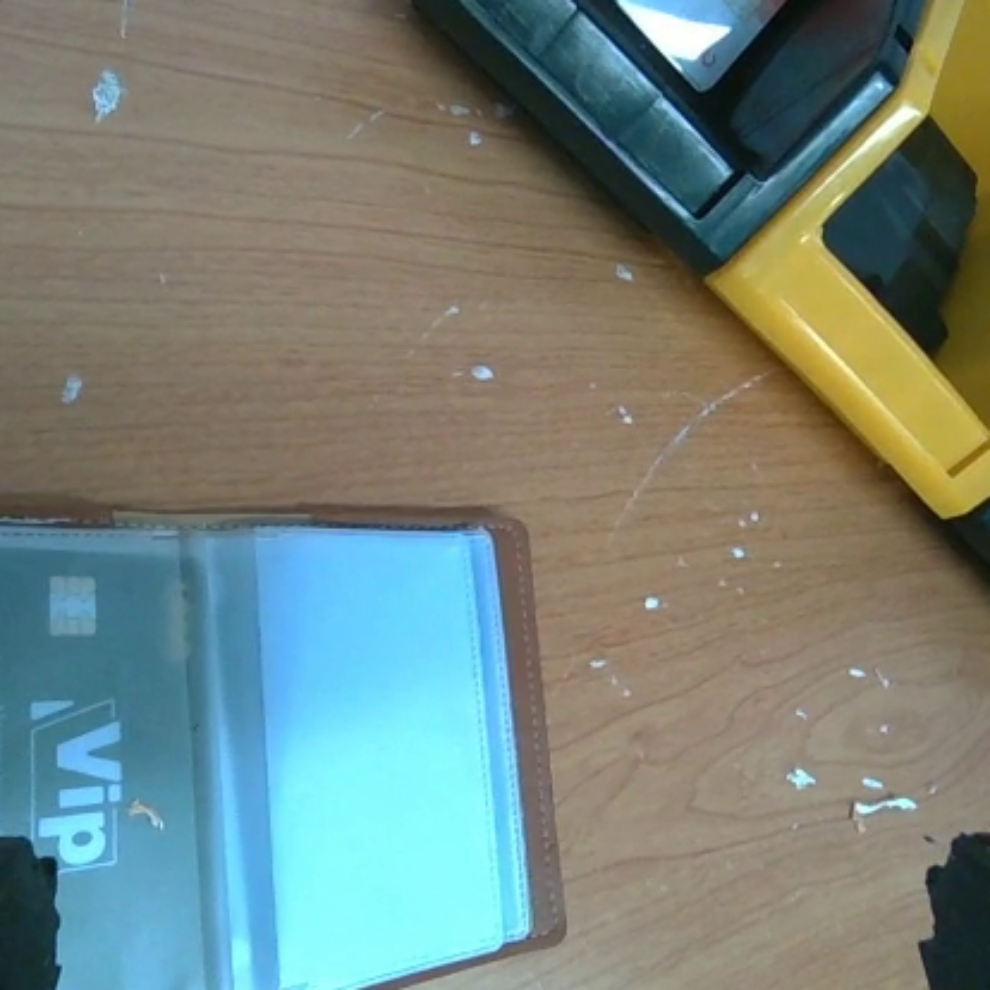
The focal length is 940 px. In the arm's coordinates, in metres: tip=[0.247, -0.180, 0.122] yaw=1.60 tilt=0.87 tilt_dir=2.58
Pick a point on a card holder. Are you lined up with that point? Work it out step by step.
Card holder: at (170, 778)
Going straight down, the gripper lands at: (196, 850)
Offset right in the picture ≈ -0.006 m
Offset up in the picture ≈ 0.013 m
Picture right, in the arm's axes = (cos(yaw), sin(yaw)) = (cos(1.60), sin(1.60)) = (-0.029, 1.000)
Picture up, in the arm's axes = (-sin(yaw), cos(yaw)) = (-1.000, -0.029)
Move = offset right * picture right + offset up * picture up = -0.006 * (-0.029, 1.000) + 0.013 * (-1.000, -0.029) = (-0.013, -0.006) m
Target = tip + move = (0.247, -0.180) + (-0.013, -0.006) = (0.234, -0.186) m
Length of the move = sqrt((-0.013)^2 + (-0.006)^2) = 0.014 m
Lined up (within 0.02 m)? 0.014 < 0.02, so yes
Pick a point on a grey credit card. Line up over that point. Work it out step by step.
Grey credit card: at (39, 754)
Going straight down, the gripper lands at: (196, 850)
Offset right in the picture ≈ -0.030 m
Offset up in the picture ≈ 0.017 m
Picture right, in the arm's axes = (cos(yaw), sin(yaw)) = (cos(1.60), sin(1.60)) = (-0.029, 1.000)
Picture up, in the arm's axes = (-sin(yaw), cos(yaw)) = (-1.000, -0.029)
Move = offset right * picture right + offset up * picture up = -0.030 * (-0.029, 1.000) + 0.017 * (-1.000, -0.029) = (-0.016, -0.030) m
Target = tip + move = (0.247, -0.180) + (-0.016, -0.030) = (0.231, -0.210) m
Length of the move = sqrt((-0.016)^2 + (-0.030)^2) = 0.034 m
Lined up before the move (within 0.02 m)? 0.034 >= 0.02, so no
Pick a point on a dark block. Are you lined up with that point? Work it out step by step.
Dark block: at (900, 216)
Going straight down, the gripper lands at: (196, 850)
Offset right in the picture ≈ 0.241 m
Offset up in the picture ≈ 0.219 m
Picture right, in the arm's axes = (cos(yaw), sin(yaw)) = (cos(1.60), sin(1.60)) = (-0.029, 1.000)
Picture up, in the arm's axes = (-sin(yaw), cos(yaw)) = (-1.000, -0.029)
Move = offset right * picture right + offset up * picture up = 0.241 * (-0.029, 1.000) + 0.219 * (-1.000, -0.029) = (-0.226, 0.235) m
Target = tip + move = (0.247, -0.180) + (-0.226, 0.235) = (0.021, 0.055) m
Length of the move = sqrt((-0.226)^2 + 0.235^2) = 0.326 m
Lined up (within 0.02 m)? 0.326 >= 0.02, so no
